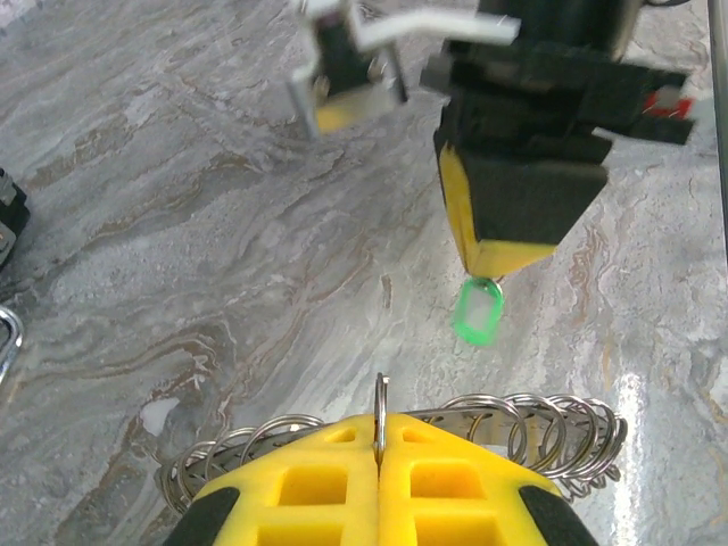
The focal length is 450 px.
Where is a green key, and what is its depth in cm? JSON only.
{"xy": [478, 313], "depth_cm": 23.3}
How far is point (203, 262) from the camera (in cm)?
30.1
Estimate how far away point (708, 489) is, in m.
0.209
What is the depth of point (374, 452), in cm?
7.4
